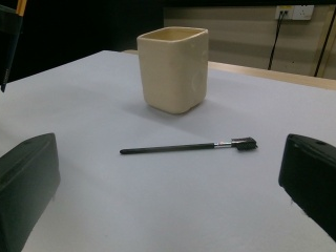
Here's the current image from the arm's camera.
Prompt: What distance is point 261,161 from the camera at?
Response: 25.6 centimeters, roughly.

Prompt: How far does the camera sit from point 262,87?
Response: Somewhere near 41.0 centimeters.

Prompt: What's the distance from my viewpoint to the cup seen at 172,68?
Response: 30.0 centimeters or so.

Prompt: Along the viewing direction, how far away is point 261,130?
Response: About 30.4 centimeters from the camera.

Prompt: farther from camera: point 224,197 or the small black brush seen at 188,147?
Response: I'd go with the small black brush seen at 188,147.

